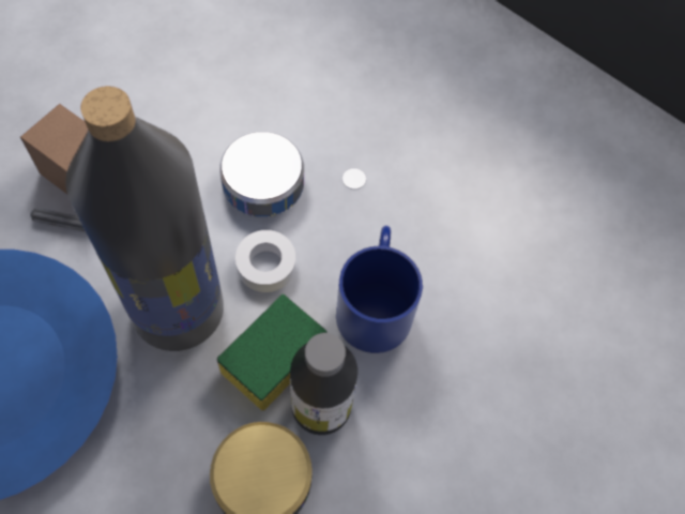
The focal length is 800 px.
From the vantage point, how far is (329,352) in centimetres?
59.9

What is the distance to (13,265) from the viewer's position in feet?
2.481

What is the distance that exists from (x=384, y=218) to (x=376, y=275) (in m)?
0.078

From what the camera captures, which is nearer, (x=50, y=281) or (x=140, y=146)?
(x=140, y=146)

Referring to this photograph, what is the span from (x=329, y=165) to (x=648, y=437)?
0.407 m

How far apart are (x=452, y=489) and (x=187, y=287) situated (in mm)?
288

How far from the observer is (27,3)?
0.925 metres

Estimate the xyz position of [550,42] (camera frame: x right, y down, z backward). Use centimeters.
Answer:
(24.3, -25.0, -93.3)

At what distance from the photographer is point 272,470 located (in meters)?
0.663

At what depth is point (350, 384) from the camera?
628 mm

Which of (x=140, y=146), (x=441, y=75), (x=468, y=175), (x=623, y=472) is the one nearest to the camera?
(x=140, y=146)

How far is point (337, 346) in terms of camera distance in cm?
60.2

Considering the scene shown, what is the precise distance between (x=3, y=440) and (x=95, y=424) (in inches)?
3.32

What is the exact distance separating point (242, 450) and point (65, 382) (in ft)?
0.588

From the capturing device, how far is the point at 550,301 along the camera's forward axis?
782 mm

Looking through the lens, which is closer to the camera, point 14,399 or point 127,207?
point 127,207

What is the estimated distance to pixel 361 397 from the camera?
2.397ft

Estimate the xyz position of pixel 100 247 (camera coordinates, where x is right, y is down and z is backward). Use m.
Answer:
(-0.174, -0.007, -0.574)

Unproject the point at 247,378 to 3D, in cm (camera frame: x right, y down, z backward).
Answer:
(-8.2, 10.6, -69.5)

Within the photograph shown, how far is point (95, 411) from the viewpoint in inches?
27.30

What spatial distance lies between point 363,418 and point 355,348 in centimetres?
6.7

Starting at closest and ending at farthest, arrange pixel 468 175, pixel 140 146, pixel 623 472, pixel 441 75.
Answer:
pixel 140 146, pixel 623 472, pixel 468 175, pixel 441 75
